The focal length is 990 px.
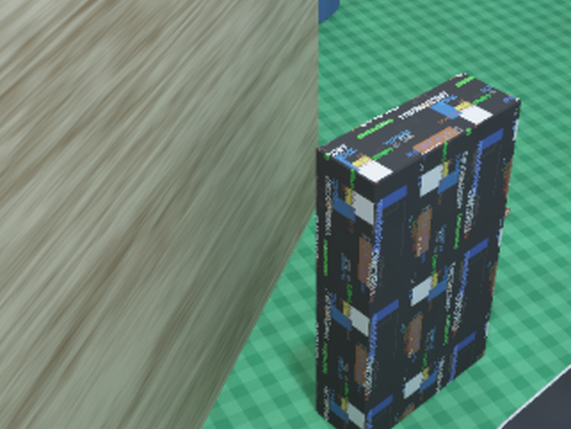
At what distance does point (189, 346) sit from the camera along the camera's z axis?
0.482m

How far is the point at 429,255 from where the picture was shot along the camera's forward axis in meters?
0.463

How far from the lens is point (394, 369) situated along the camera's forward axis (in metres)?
0.491

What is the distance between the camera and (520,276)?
612mm

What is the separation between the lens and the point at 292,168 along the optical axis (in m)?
0.596

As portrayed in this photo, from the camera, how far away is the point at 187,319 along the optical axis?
18.60 inches
